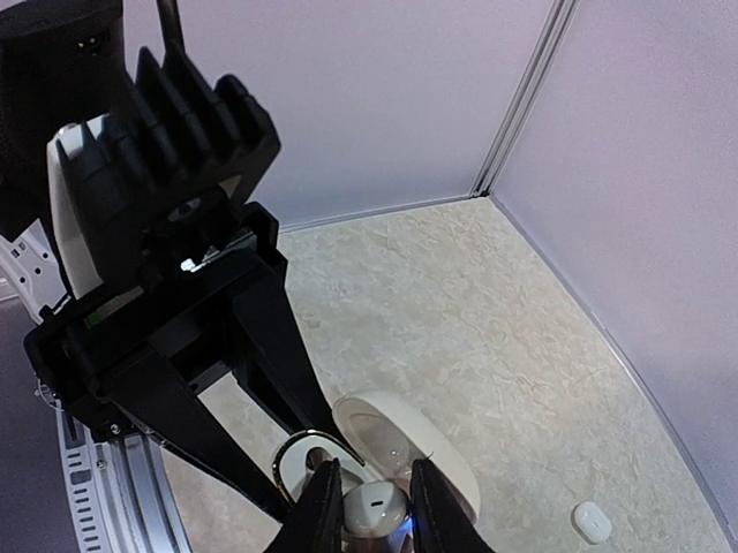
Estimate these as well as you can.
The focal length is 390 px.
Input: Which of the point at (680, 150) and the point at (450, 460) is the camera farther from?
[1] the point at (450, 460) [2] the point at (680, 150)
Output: [2] the point at (680, 150)
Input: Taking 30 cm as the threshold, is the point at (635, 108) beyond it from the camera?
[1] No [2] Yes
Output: [2] Yes
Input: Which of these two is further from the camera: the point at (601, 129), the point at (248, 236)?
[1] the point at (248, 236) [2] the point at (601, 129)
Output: [2] the point at (601, 129)
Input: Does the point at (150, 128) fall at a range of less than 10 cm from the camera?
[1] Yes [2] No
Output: [1] Yes
